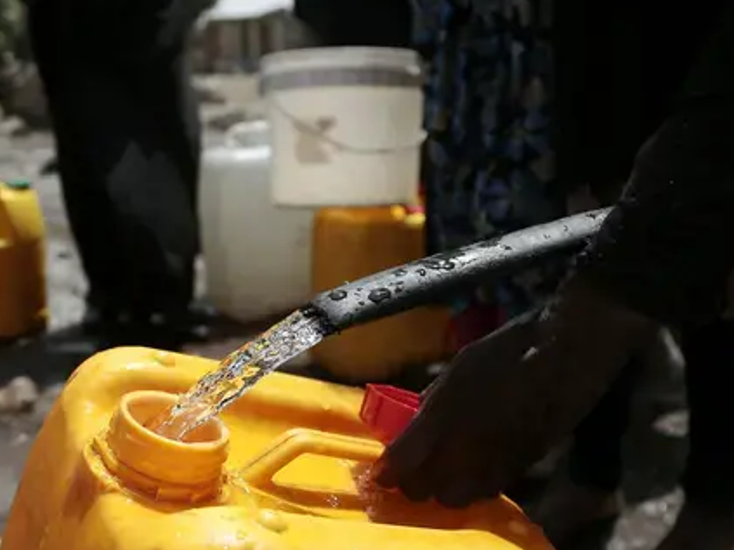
Q: Width across the black hose seen at column 446, row 271, please.
A: about 0.031 m
